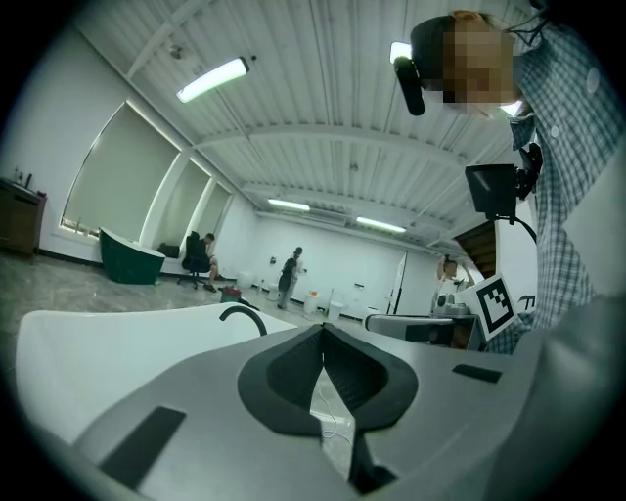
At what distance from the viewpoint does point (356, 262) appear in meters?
4.508

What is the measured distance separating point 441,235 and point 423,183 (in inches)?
72.08

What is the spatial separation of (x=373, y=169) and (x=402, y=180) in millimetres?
561

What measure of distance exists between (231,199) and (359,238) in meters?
4.097

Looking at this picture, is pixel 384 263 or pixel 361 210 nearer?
pixel 361 210

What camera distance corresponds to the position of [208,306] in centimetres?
95.0

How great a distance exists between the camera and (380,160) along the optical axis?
79.33 inches

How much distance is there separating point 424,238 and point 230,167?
577.8 centimetres

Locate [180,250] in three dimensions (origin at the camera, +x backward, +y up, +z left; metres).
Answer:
(-2.688, -0.022, 3.182)

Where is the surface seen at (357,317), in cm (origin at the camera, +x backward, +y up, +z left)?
(-425.5, -209.9, -123.4)

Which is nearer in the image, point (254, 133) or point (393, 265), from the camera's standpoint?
point (254, 133)

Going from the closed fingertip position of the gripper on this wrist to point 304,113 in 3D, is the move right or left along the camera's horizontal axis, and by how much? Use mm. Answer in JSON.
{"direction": "left", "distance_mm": 181}

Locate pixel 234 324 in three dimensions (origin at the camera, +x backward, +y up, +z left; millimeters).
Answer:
(-1168, -687, 769)

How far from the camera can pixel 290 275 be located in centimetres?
346.8

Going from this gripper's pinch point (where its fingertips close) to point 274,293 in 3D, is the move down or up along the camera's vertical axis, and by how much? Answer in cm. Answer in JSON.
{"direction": "down", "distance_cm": 116.7}

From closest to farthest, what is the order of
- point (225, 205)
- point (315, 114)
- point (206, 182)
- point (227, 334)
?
1. point (227, 334)
2. point (315, 114)
3. point (206, 182)
4. point (225, 205)

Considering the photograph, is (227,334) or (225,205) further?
(225,205)

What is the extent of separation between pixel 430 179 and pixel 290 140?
2407mm

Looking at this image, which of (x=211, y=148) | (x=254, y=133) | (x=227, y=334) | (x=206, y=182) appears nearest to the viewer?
(x=227, y=334)

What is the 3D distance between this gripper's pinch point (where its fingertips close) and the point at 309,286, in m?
4.613

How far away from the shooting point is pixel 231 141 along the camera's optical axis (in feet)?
6.564

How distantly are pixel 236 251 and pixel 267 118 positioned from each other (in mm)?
4079

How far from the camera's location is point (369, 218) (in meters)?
3.397

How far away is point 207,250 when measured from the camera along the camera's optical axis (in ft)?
11.397

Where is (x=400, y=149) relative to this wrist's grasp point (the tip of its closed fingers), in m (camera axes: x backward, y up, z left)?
(-1.369, 1.310, -1.022)

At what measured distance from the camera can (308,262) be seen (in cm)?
469.0

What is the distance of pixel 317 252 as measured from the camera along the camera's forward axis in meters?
4.701
